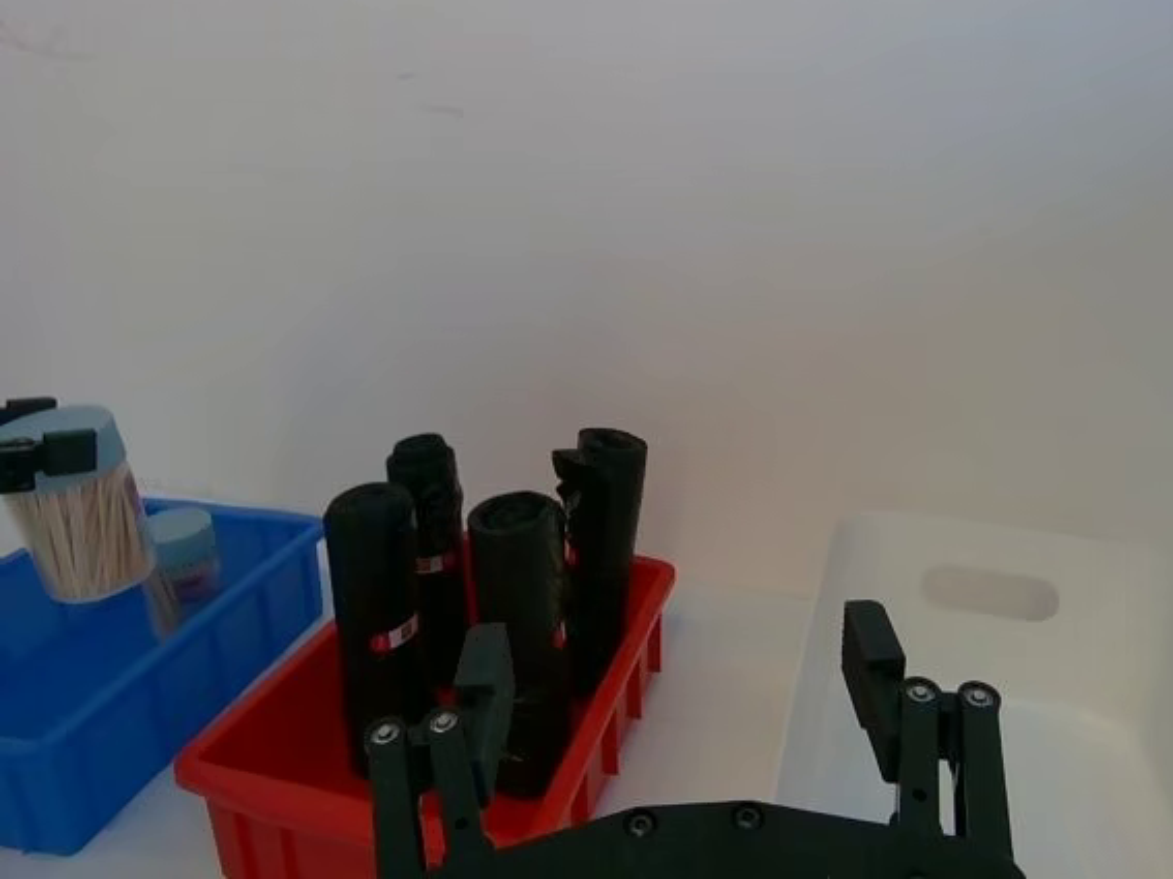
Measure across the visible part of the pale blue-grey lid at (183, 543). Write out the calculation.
Actual span ≈ 3.9 cm
Endpoints: (175, 509), (189, 565)
Apparent span = sqrt((189 - 175)^2 + (565 - 509)^2) = 58 px
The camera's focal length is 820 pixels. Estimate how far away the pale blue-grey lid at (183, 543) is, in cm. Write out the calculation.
Distance from the camera = focal length * actual span / apparent span = 820 * 3.9 / 58 = 55.1 cm
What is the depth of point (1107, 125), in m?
0.45
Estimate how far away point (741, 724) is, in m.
0.48
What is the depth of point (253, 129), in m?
0.61
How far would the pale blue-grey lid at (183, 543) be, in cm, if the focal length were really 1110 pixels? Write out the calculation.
Distance from the camera = focal length * actual span / apparent span = 1110 * 3.9 / 58 = 74.6 cm
